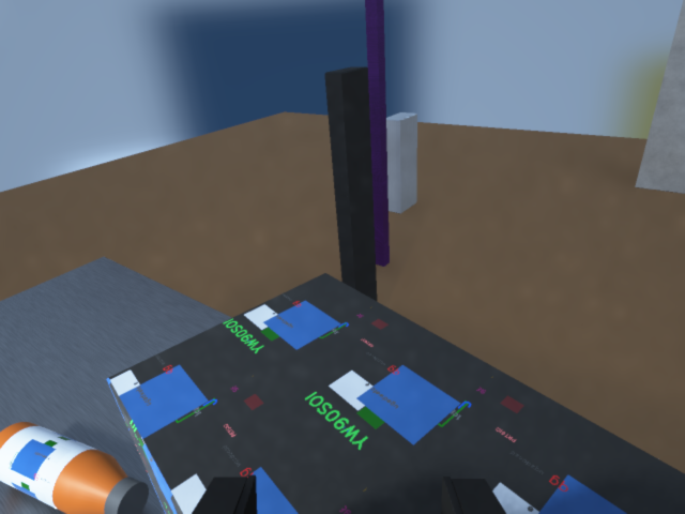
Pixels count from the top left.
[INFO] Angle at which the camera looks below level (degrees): 28 deg
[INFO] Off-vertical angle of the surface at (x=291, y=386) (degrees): 90 deg
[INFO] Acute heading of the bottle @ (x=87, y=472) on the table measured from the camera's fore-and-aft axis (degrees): 65 deg
